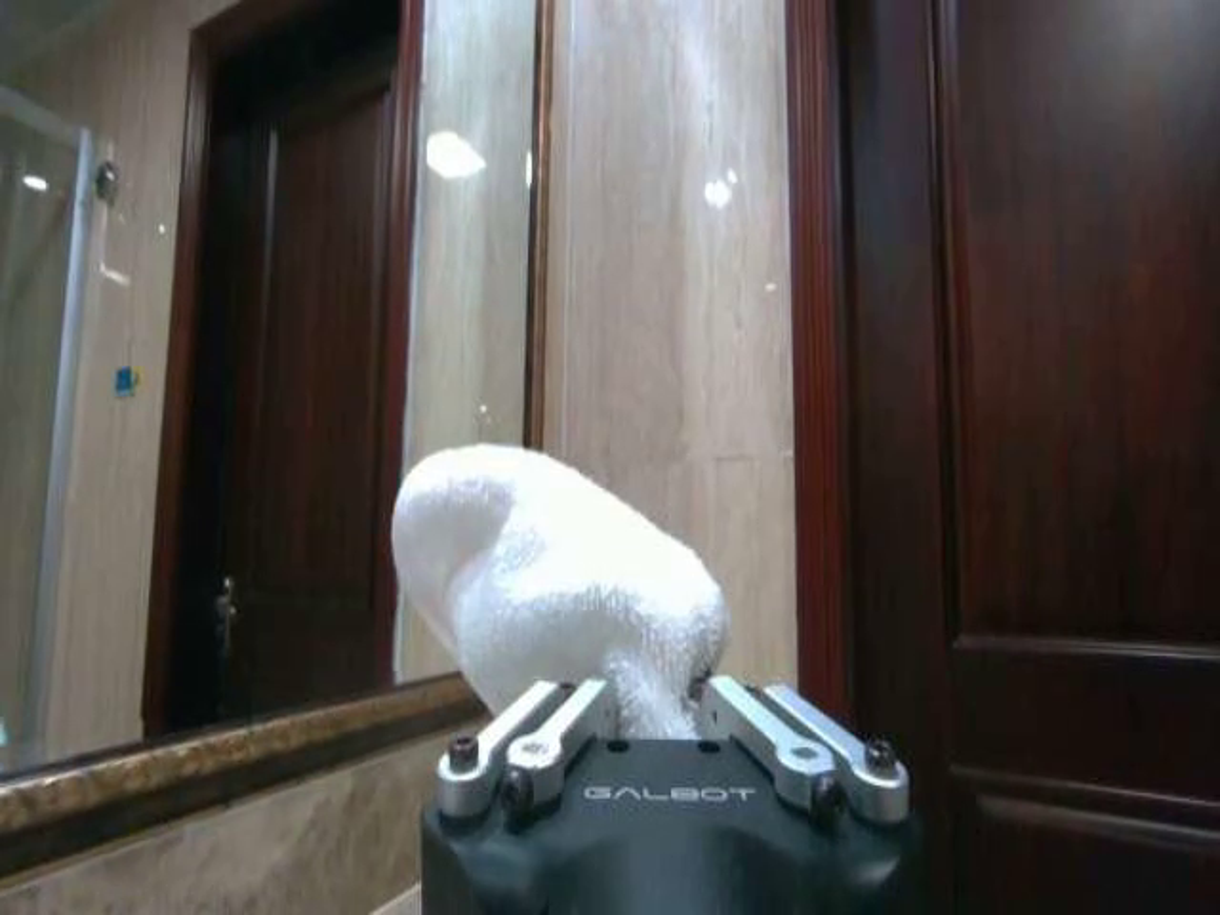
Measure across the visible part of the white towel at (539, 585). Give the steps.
Real size ≈ 11.9 cm
Edges: (395, 557), (726, 622)
Apparent size = sqrt((726 - 395)^2 + (622 - 557)^2) = 337 px
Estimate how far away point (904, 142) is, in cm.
94.9
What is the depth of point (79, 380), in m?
1.633
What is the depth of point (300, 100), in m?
1.537
